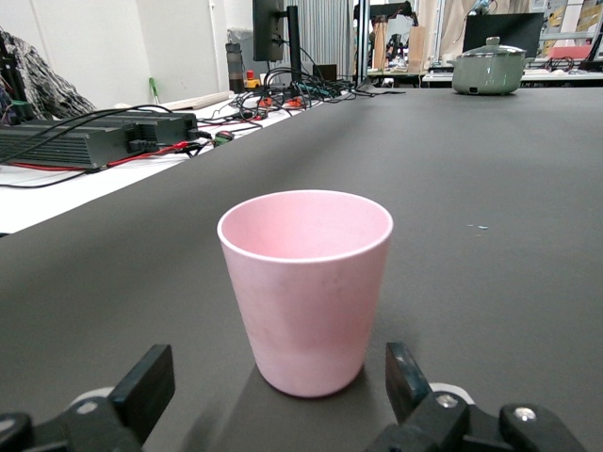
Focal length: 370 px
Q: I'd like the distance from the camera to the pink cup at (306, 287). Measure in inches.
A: about 5.4 in
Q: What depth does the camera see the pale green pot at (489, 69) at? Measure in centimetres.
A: about 130.1 cm
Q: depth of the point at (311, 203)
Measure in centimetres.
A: about 19.7 cm
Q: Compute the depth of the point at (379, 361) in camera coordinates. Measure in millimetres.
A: about 195 mm
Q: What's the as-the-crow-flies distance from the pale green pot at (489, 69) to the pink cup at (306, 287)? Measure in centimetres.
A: about 146.8 cm
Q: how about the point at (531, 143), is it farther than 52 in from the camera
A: no
